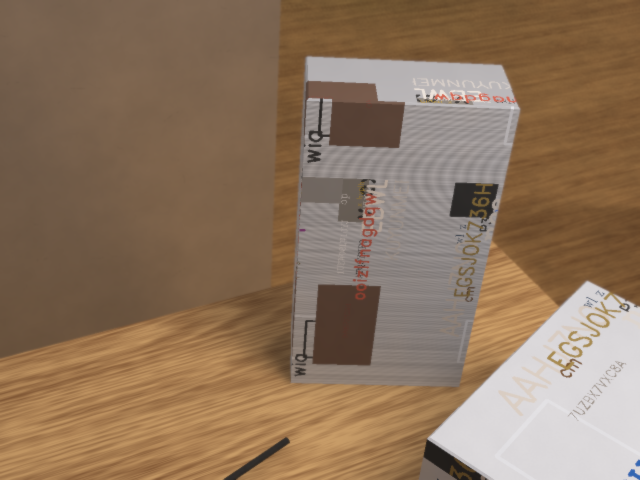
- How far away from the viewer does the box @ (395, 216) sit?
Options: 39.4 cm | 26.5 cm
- 39.4 cm
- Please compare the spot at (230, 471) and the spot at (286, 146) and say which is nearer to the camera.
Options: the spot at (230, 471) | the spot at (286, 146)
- the spot at (230, 471)
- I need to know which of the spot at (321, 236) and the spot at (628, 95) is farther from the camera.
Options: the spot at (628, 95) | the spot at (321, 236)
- the spot at (628, 95)
